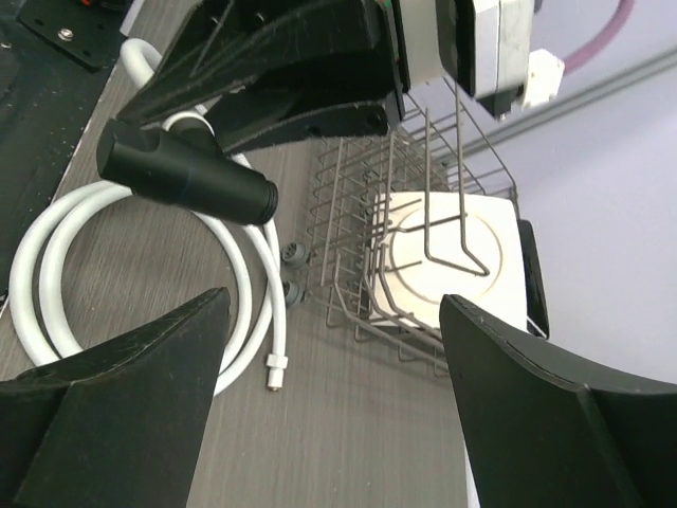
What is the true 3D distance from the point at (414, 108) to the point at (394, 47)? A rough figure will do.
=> 77 centimeters
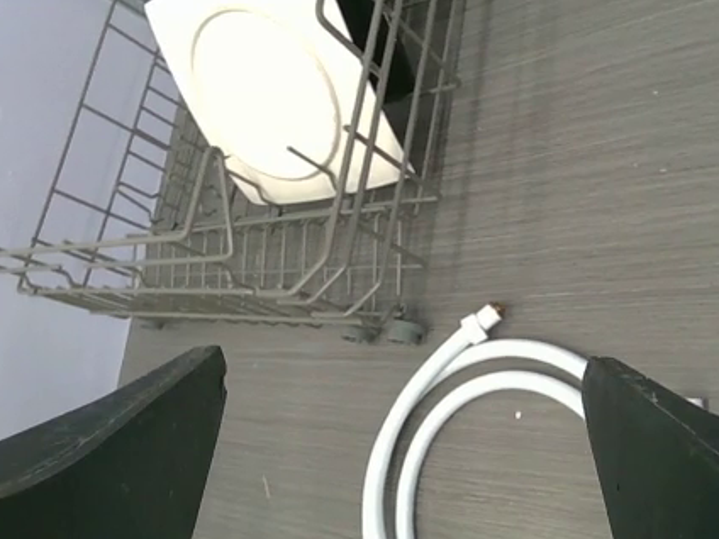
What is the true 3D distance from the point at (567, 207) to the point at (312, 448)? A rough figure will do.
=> 31 centimeters
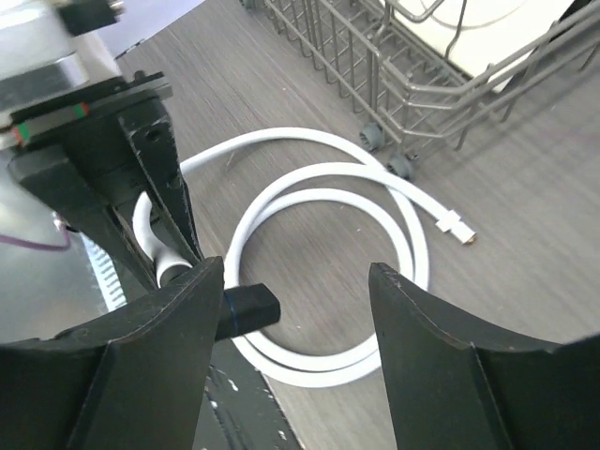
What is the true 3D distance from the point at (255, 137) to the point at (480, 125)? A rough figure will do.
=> 27 centimeters
